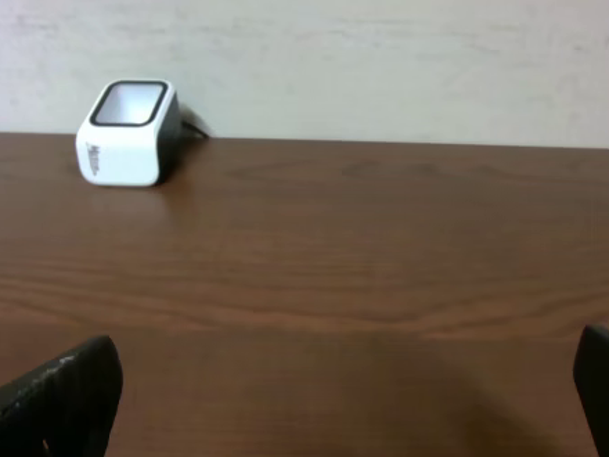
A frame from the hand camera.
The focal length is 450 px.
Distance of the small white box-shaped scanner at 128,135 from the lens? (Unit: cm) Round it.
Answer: About 47 centimetres.
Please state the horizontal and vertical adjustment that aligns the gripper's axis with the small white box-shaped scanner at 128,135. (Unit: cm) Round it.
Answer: Left: 22 centimetres, then down: 5 centimetres.
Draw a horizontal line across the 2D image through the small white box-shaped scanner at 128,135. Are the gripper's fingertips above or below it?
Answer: Below.
